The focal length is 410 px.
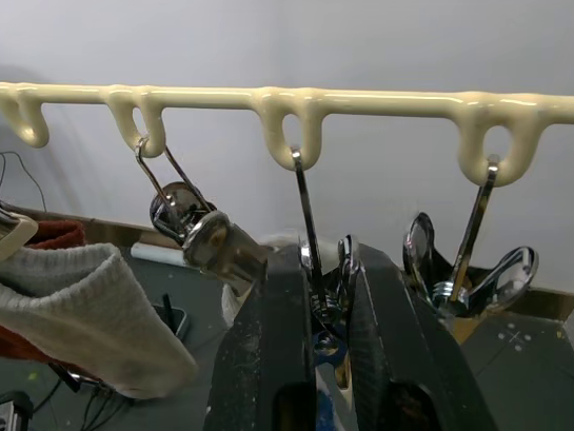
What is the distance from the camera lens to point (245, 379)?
0.06 m

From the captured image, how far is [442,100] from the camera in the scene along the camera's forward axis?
0.10 meters

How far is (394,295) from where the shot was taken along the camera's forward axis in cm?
7.6

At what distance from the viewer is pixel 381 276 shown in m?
0.08

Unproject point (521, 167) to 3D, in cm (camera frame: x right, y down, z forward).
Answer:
(5.9, -1.2, 10.3)

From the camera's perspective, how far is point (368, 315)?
7.5cm

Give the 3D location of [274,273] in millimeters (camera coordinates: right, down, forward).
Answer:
(-3, 12, 81)

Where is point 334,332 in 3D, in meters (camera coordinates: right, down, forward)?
(0.011, 0.028, 0.096)

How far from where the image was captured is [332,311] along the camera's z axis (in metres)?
0.10

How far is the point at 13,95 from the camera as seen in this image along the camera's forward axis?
0.13 metres

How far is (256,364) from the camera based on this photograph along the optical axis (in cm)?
6.3

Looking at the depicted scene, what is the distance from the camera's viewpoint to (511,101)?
0.09 m
